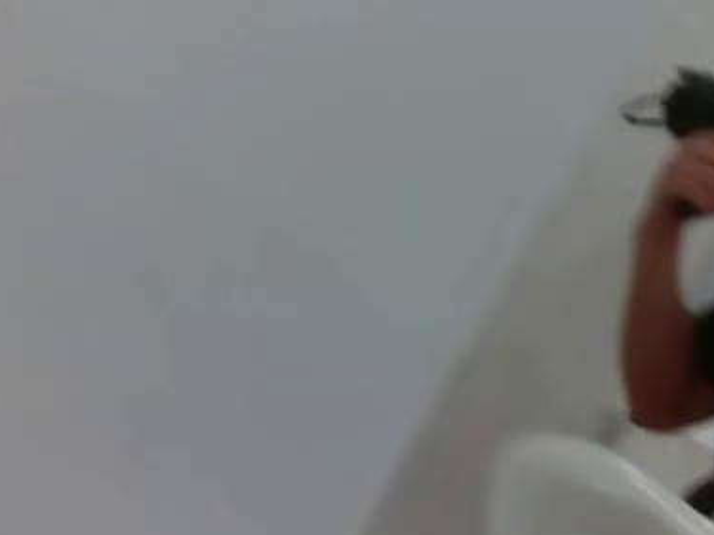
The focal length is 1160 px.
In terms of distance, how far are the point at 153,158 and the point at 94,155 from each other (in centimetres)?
3.7

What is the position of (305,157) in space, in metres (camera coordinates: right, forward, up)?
(-0.033, 0.737, 0.070)

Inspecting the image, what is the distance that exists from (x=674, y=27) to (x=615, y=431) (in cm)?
50.9

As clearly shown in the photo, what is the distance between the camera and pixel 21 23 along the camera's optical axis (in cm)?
73.5

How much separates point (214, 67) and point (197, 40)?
20 millimetres

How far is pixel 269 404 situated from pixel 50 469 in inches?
5.66

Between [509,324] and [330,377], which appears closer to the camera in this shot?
[330,377]

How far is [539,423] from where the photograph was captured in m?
1.41

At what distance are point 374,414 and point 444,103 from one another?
203 millimetres

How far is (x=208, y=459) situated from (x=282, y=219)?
160 millimetres

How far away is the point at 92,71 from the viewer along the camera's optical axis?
2.418ft

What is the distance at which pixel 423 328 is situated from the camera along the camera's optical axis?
0.74 meters

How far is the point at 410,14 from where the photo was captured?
28.97 inches

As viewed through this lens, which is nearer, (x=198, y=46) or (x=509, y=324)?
(x=198, y=46)

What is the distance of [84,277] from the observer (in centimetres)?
73.7

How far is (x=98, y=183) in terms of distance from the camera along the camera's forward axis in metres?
0.74

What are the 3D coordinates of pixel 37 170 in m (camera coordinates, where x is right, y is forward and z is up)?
(-0.201, 0.736, 0.061)

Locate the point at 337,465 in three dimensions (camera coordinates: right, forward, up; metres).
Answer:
(-0.012, 0.738, -0.126)

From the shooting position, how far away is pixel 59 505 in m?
0.74

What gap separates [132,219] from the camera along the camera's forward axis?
0.74 meters
